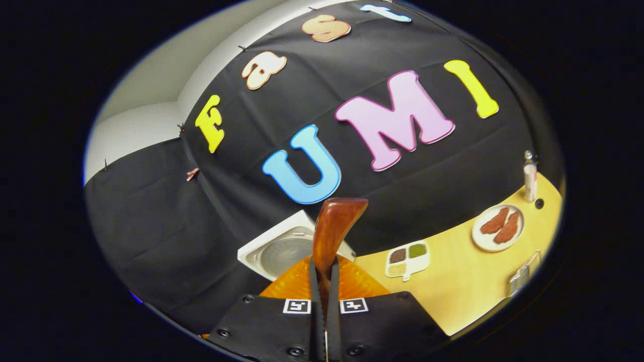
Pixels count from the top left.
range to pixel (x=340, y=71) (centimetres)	44
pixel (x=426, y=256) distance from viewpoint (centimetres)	40
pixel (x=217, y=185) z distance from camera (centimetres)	71
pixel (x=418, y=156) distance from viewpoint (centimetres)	49
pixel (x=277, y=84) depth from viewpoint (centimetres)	53
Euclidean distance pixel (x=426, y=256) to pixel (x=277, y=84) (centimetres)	92
